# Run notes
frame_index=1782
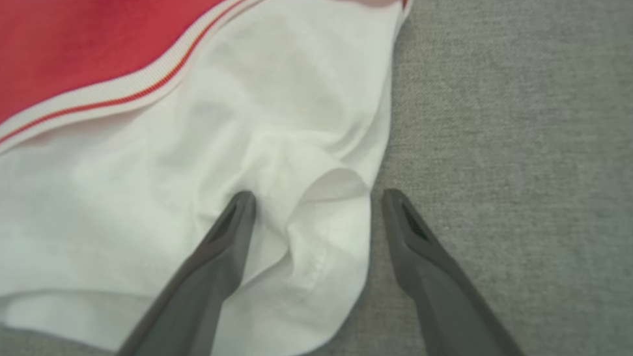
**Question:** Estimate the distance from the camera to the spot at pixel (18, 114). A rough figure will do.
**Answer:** 99 mm.

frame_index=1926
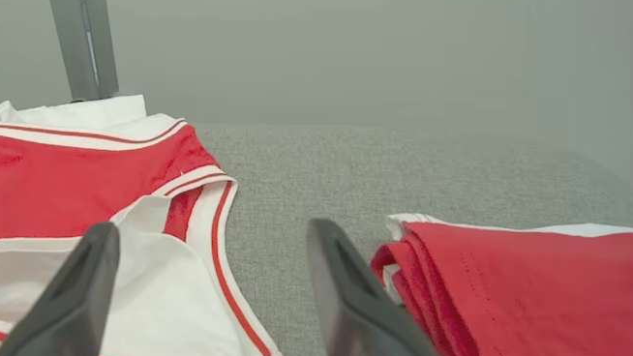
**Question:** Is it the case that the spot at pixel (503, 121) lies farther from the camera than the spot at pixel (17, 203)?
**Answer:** Yes.

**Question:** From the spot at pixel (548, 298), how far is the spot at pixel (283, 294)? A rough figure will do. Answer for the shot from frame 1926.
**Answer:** 109 mm.

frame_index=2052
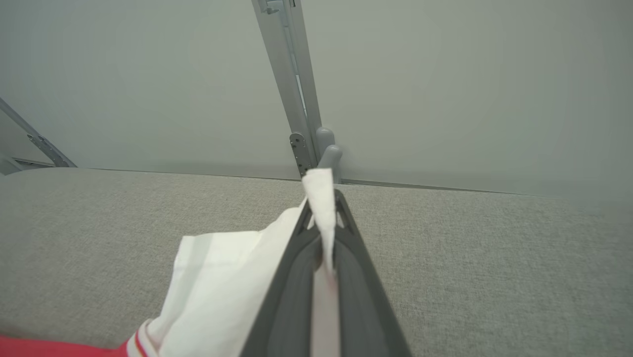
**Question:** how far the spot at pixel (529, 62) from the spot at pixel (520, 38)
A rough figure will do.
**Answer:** 36 mm.

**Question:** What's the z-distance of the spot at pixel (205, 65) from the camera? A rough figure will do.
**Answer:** 423 mm.

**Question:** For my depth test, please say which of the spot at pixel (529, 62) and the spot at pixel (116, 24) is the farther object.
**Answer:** The spot at pixel (116, 24).

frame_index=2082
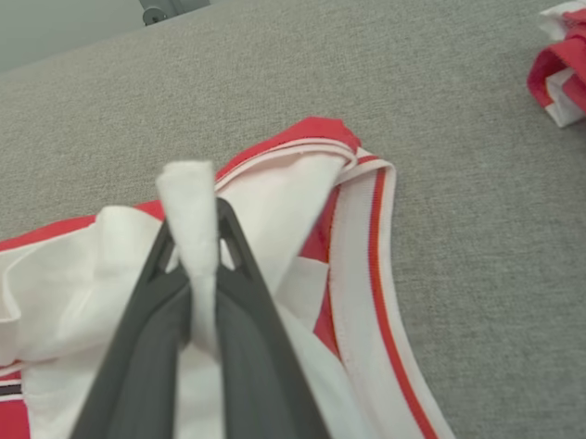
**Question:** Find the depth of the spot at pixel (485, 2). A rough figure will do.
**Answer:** 244 mm.

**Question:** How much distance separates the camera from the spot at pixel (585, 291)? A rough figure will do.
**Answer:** 163 mm.

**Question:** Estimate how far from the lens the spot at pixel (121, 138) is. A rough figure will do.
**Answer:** 245 mm.

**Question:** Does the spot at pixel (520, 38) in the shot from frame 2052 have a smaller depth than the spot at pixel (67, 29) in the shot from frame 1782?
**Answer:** No.

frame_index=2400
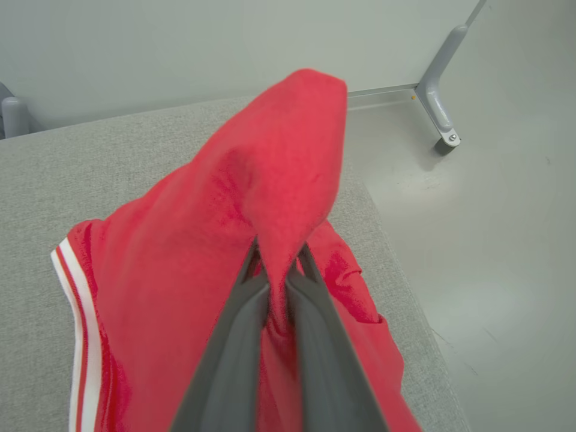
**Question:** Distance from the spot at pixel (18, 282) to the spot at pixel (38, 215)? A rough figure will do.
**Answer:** 55 mm.

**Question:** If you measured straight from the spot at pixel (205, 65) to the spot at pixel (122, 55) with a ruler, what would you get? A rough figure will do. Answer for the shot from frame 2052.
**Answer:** 175 mm.

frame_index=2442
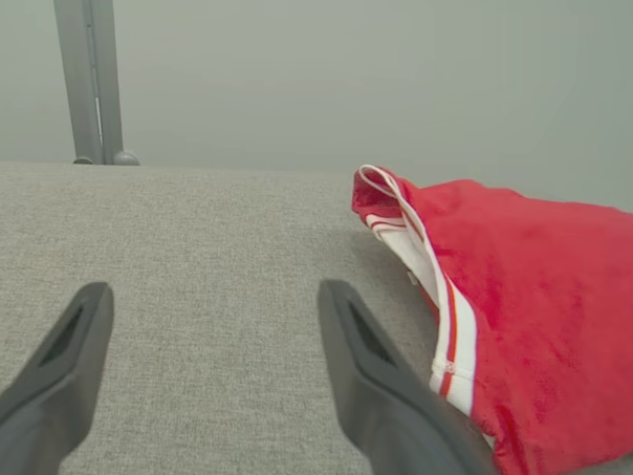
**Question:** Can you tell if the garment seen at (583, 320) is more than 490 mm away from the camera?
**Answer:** No.

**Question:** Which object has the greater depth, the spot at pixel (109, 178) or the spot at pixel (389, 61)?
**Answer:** The spot at pixel (389, 61).

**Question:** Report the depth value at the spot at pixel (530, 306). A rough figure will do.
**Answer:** 267 mm.

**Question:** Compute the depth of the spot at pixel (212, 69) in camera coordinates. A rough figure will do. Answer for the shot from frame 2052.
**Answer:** 427 mm.

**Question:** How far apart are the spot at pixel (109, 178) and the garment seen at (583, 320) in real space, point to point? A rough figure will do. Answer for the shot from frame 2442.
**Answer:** 312 mm.

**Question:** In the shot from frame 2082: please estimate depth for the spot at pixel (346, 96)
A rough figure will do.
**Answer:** 226 mm.

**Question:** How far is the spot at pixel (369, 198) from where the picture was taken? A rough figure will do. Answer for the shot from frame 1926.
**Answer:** 309 mm.

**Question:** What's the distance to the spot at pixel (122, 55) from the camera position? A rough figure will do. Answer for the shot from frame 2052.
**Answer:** 443 mm.

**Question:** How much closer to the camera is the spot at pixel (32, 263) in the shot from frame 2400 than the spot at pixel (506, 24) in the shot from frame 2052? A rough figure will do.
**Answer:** 69 mm.

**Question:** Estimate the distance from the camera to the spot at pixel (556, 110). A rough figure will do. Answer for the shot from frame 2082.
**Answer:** 193 mm.

